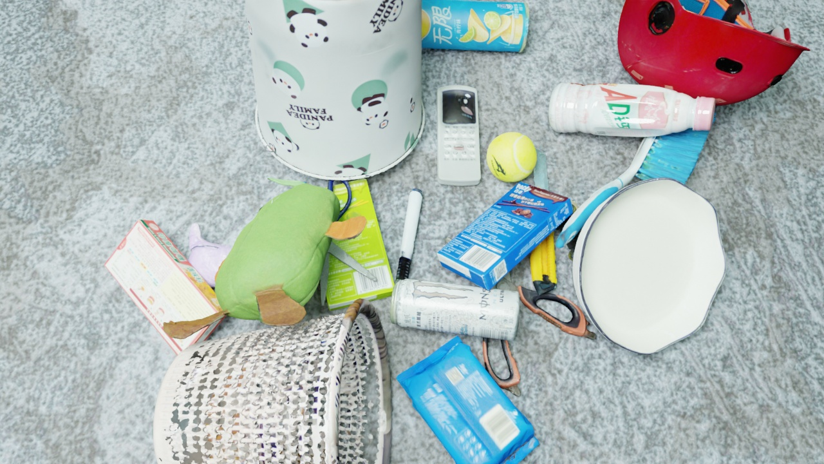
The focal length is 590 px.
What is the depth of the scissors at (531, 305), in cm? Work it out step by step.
Edges: (489, 374), (578, 307)
Actual size across the view ≈ 13.8 cm
Apparent size = sqrt((578 - 489)^2 + (374 - 307)^2) = 111 px
Distance = focal length * actual size / apparent size = 590 * 13.8 / 111 = 73.4 cm
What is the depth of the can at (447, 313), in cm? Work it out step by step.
Edges: (390, 301), (518, 317)
Actual size across the view ≈ 15.1 cm
Apparent size = sqrt((518 - 390)^2 + (317 - 301)^2) = 129 px
Distance = focal length * actual size / apparent size = 590 * 15.1 / 129 = 69.1 cm
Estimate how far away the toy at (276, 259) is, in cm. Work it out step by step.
Edges: (163, 329), (349, 186)
Actual size across the view ≈ 24.9 cm
Apparent size = sqrt((349 - 163)^2 + (329 - 186)^2) = 235 px
Distance = focal length * actual size / apparent size = 590 * 24.9 / 235 = 62.5 cm
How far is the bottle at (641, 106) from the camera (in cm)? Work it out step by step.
Edges: (549, 109), (713, 111)
Actual size across the view ≈ 21.4 cm
Apparent size = sqrt((713 - 549)^2 + (111 - 109)^2) = 164 px
Distance = focal length * actual size / apparent size = 590 * 21.4 / 164 = 77.0 cm
